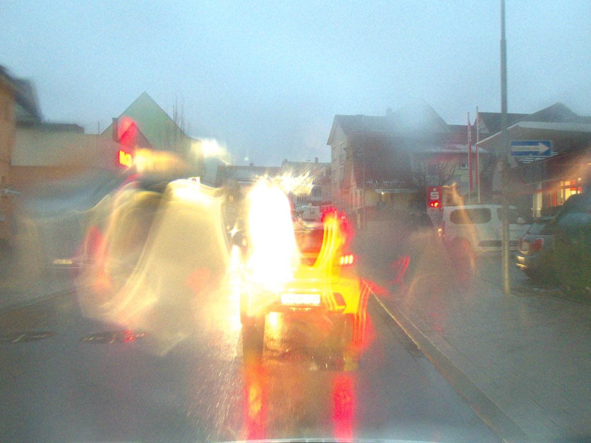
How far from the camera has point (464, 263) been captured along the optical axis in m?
18.3

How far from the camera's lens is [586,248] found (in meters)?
10.0

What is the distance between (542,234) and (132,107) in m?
54.4

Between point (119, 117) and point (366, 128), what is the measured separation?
27.1 metres

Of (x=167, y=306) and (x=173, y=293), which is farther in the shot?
(x=173, y=293)

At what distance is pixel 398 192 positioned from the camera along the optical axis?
53365 millimetres

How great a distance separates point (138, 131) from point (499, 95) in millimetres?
43352

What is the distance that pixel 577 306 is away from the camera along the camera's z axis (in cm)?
931

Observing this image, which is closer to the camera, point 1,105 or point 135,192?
point 1,105

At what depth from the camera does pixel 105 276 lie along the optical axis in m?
15.6

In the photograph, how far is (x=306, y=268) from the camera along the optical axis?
25.1 feet

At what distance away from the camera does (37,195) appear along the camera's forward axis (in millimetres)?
27050

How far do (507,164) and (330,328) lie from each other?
569 cm

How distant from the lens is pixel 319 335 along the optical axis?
24.8ft

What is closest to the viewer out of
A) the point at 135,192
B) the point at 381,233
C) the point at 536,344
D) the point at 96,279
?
the point at 536,344

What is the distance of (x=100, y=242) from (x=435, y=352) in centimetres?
1182

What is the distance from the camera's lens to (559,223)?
35.4ft

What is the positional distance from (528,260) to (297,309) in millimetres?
7331

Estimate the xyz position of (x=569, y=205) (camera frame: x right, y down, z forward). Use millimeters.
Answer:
(4906, -269, 10579)

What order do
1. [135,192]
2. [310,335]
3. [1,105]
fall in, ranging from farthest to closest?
[135,192], [1,105], [310,335]

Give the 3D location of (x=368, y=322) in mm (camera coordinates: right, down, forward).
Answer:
(962, 1279, 7870)

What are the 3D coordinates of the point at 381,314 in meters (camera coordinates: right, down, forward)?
(1.36, 1.41, 9.45)

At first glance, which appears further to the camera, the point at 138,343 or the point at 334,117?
the point at 334,117
